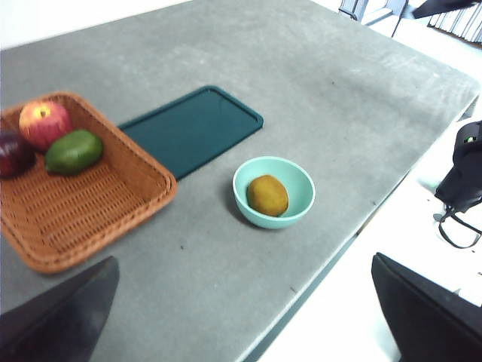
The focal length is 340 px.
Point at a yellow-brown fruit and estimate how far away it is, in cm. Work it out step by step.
Location: (267, 194)
Edge pixels: (252, 181), (283, 212)
Size in the image = sqrt((283 - 252)^2 + (212 - 181)^2) = 44 px
Physical size ≈ 6.6 cm
Depth = focal length * physical size / size in the image = 340 * 6.6 / 44 = 51.0 cm
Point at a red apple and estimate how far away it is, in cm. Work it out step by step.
Location: (44, 123)
Edge pixels: (29, 102), (56, 138)
Size in the image = sqrt((56 - 29)^2 + (138 - 102)^2) = 45 px
Physical size ≈ 6.9 cm
Depth = focal length * physical size / size in the image = 340 * 6.9 / 45 = 52.1 cm
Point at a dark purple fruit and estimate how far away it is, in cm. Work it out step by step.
Location: (13, 153)
Edge pixels: (17, 133), (17, 174)
Size in the image = 174 - 133 = 41 px
Physical size ≈ 5.8 cm
Depth = focal length * physical size / size in the image = 340 * 5.8 / 41 = 48.1 cm
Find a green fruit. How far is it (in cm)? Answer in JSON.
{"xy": [74, 151], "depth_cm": 48.6}
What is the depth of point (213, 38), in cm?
87.9
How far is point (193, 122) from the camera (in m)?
0.645
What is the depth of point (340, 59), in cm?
89.0
